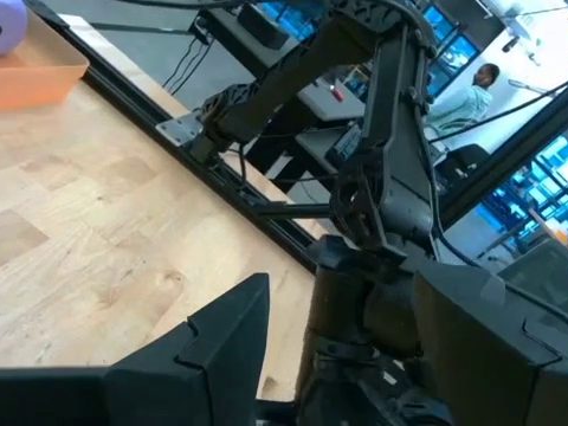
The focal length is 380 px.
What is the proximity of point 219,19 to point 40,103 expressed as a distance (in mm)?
591

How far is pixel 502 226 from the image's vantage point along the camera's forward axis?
15.108ft

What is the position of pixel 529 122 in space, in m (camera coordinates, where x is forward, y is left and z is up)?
(0.519, -0.345, 0.128)

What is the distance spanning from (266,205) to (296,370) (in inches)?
10.92

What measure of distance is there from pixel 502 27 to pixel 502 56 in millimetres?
307

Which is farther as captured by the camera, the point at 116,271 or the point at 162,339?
the point at 116,271

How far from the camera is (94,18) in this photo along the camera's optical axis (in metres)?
2.874

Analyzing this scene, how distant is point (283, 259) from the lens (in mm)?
658

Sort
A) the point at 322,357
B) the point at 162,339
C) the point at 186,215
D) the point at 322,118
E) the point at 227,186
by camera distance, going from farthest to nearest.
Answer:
the point at 322,118 → the point at 227,186 → the point at 186,215 → the point at 322,357 → the point at 162,339

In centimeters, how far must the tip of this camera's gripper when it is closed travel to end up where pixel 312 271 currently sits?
58.2

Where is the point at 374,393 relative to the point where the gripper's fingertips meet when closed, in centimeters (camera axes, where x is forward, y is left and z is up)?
(13.7, -4.3, -9.8)

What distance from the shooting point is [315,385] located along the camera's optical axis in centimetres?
26.0

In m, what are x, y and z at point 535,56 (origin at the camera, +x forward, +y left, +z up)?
(4.112, -2.803, 1.750)

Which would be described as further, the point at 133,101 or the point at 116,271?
the point at 133,101

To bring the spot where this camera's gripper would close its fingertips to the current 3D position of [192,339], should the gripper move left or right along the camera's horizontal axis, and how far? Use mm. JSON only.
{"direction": "left", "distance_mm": 32}

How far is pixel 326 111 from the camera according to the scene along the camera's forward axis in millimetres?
967

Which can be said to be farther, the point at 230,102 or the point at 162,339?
the point at 230,102

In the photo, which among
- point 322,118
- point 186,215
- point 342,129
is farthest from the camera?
point 342,129

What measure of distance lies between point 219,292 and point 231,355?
44.6 centimetres

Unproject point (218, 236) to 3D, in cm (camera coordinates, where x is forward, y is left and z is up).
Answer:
(58.6, 9.9, -3.5)

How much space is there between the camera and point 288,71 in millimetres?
511

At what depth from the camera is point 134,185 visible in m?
0.545

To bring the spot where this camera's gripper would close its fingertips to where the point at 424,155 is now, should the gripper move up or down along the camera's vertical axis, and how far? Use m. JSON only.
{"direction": "up", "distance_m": 0.067}

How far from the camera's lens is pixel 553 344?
60 mm

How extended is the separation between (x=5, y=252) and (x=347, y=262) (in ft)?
1.037

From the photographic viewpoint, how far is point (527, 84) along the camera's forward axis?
4198 millimetres

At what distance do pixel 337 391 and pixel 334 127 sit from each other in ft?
3.060
